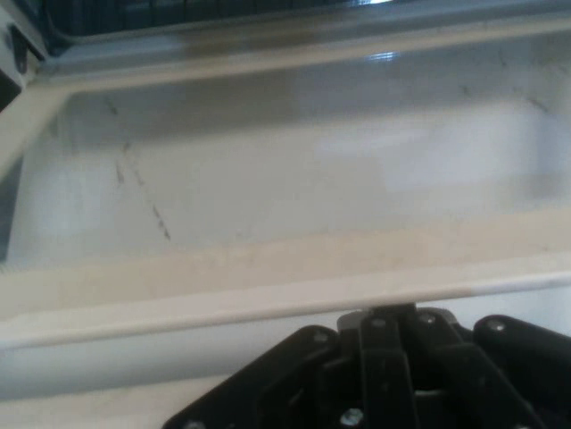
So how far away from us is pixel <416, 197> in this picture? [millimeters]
358
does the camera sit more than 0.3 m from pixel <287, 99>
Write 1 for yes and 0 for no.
1
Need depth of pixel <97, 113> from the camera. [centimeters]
38.3
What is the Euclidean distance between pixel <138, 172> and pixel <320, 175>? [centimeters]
12.6
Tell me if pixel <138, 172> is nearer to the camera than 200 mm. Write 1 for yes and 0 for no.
0
